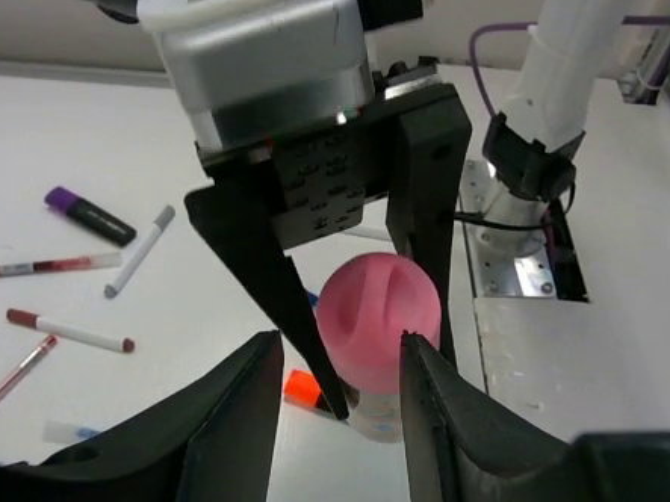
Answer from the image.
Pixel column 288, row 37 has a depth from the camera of 12.5 cm.
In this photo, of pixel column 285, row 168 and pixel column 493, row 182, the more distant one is pixel column 493, row 182.
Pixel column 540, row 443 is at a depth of 7.6 cm.
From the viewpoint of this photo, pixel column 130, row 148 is 71.9 cm away.
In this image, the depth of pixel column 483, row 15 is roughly 81.3 cm.
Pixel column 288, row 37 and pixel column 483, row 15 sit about 77.2 cm from each other.
